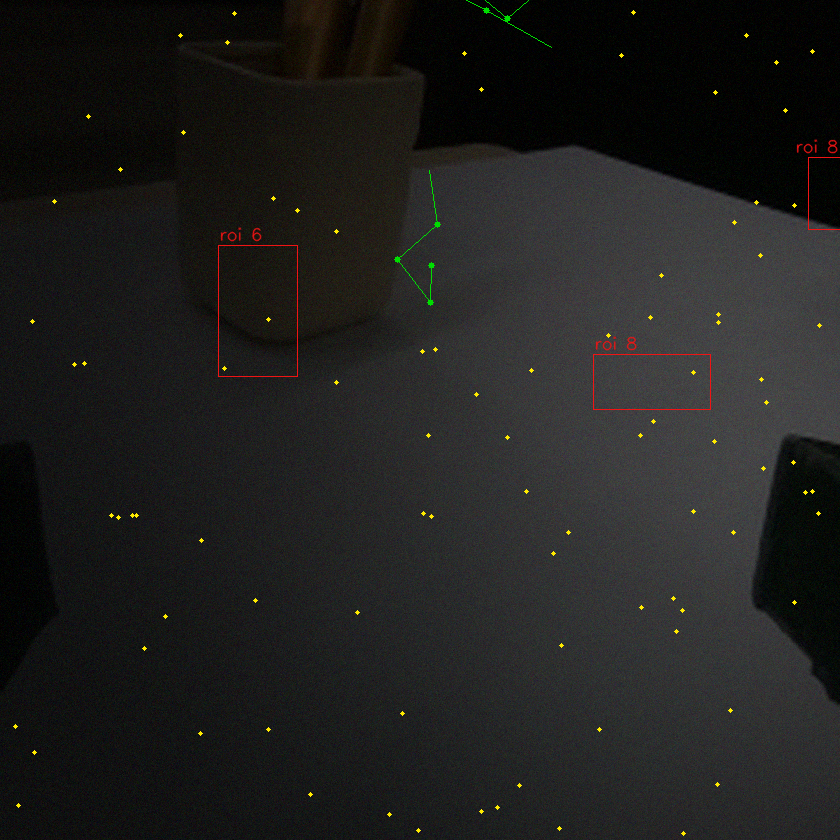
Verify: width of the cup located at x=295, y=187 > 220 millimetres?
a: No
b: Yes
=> a: No
